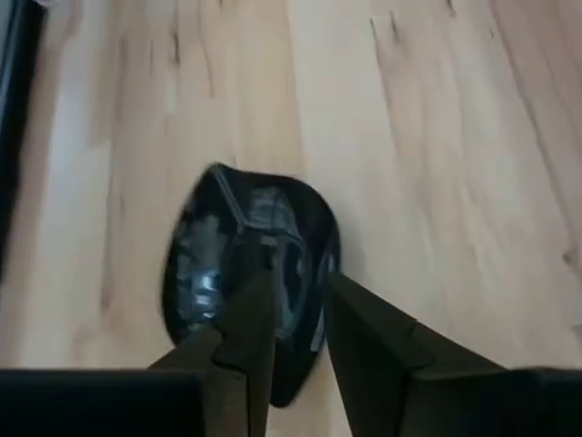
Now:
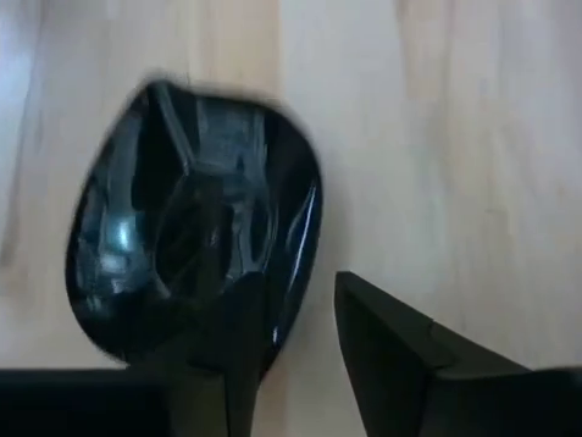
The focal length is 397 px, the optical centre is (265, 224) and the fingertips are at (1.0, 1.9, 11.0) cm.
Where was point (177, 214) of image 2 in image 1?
[236, 260]
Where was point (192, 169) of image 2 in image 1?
[244, 227]
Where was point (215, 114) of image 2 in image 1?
[257, 185]
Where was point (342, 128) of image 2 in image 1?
[353, 191]
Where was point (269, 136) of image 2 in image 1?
[298, 200]
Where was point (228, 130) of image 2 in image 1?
[268, 197]
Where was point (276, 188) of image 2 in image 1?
[310, 241]
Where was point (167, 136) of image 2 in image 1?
[225, 203]
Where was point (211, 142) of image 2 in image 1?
[256, 206]
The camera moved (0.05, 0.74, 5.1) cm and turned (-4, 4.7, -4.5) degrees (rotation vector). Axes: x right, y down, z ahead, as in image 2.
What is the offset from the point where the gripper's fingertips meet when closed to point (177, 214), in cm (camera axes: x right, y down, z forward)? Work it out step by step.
In image 1: (236, 260)
Lens distortion: small
Without the rotation = (236, 260) rotated by (4, -4.7, 4.5) degrees = (202, 229)
Parallax in x = 202 - 177 = 25 px
Pixels from centre = 202 - 265 = -63 px
Depth = (focal length * move right - pixels from centre * move ahead) / parallax = (397 * 0.05 - (-63) * 5.1) / 25 = (19.85 - (-321.3)) / 25 = 341.15 / 25 = 13.6 cm
Right of the camera = (x - centre x) * depth / focal length = (177 - 265) * 13.6 / 397 = -3.0 cm
Down from the camera = (y - centre y) * depth / focal length = (214 - 224) * 13.6 / 397 = -0.3 cm
Offset = (right, down, depth) - fingertips = (-3.0, -0.3, 13.6) - (1.0, 1.9, 11.0) = (-4.0, -2.2, 2.6) cm
Between the fingers? no
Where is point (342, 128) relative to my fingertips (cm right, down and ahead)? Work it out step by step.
In image 1: (353, 191)
Lens distortion: small
Without the rotation = (353, 191) rotated by (4, -4.7, 4.5) degrees = (323, 169)
Parallax in y = 169 - 128 = 41 px
Pixels from centre = 169 - 224 = -55 px
Depth = (focal length * move down - pixels from centre * move ahead) / parallax = (397 * 0.74 - (-55) * 5.1) / 41 = (293.78 - (-280.5)) / 41 = 574.28 / 41 = 14.0 cm
Right of the camera = (x - centre x) * depth / focal length = (342 - 265) * 14.0 / 397 = 2.7 cm
Down from the camera = (y - centre y) * depth / focal length = (128 - 224) * 14.0 / 397 = -3.4 cm
Offset = (right, down, depth) - fingertips = (2.7, -3.4, 14.0) - (1.0, 1.9, 11.0) = (1.7, -5.3, 3.0) cm
Between the fingers? no
